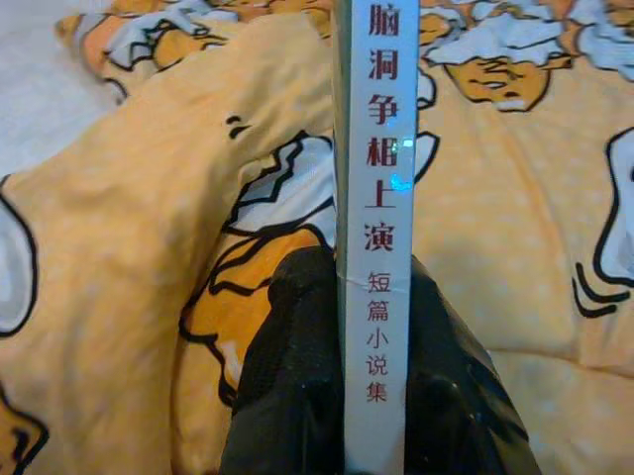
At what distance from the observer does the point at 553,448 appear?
23.3 cm

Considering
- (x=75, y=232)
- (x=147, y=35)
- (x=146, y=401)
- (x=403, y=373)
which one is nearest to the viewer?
(x=403, y=373)

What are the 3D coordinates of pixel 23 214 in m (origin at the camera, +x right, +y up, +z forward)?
(-0.239, 0.020, 0.323)

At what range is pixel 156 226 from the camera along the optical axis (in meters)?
0.270

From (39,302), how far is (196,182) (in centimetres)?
13.7

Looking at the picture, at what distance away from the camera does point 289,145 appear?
1.073 ft

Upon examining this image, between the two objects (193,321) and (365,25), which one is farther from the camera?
(193,321)

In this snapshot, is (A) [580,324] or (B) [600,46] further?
(B) [600,46]

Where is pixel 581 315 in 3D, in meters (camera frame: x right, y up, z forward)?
(0.174, -0.051, 0.268)

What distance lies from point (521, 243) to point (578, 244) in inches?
1.61

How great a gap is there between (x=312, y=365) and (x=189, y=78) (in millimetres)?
386

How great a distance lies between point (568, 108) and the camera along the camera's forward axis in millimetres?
410

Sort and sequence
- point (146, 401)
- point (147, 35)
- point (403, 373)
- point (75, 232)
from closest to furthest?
point (403, 373) → point (146, 401) → point (75, 232) → point (147, 35)

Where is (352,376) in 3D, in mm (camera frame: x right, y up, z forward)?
(5, -21, 61)

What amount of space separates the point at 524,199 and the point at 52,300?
0.361 metres

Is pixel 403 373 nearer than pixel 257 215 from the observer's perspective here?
Yes

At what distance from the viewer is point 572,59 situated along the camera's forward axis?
48.1 centimetres

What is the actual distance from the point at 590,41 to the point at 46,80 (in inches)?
28.68

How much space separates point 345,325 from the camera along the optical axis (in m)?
0.062

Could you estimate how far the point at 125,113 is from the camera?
378 mm

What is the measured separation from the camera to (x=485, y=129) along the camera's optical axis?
0.390 m

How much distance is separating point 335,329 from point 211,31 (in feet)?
1.768

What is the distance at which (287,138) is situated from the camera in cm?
32.7
